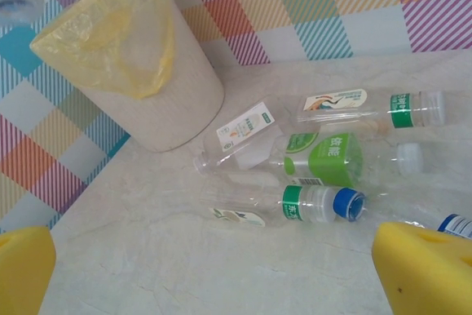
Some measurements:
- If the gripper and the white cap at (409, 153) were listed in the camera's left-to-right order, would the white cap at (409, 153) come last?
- yes
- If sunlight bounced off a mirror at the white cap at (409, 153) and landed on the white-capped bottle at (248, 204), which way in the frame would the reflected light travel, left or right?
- left
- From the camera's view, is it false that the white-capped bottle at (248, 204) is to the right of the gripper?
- no
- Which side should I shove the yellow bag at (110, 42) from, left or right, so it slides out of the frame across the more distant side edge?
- left
